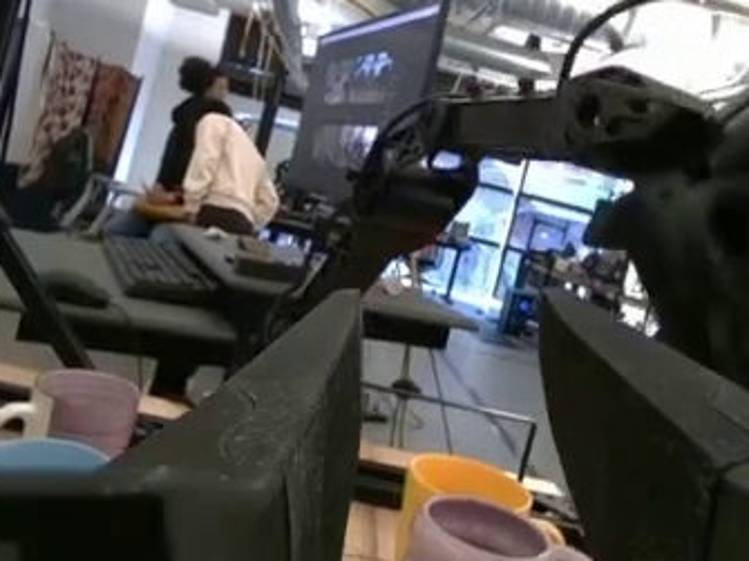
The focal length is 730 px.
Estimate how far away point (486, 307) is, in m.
4.93
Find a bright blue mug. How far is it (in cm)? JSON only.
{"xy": [21, 454], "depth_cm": 49.0}
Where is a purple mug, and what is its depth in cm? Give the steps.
Position in the image: (79, 407)
Edges: (5, 405), (136, 415)
Size in pixels = sqrt((136 - 5)^2 + (415 - 405)^2) = 131 px
True size ≈ 10.3 cm
Distance from the camera = focal length * true size / size in pixels = 730 * 10.3 / 131 = 57.4 cm
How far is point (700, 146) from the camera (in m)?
0.34
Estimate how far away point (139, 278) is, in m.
1.17
